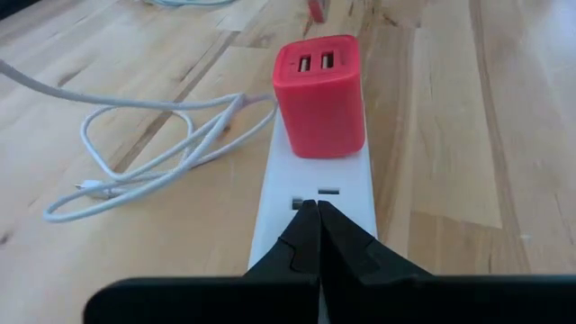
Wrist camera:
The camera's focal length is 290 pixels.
Viewed upside down, would the red charger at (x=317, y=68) look lower in the photo than the white power strip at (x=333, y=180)?
yes
Cutting away the image from the bottom up, is the red charger gone before the white power strip?
no
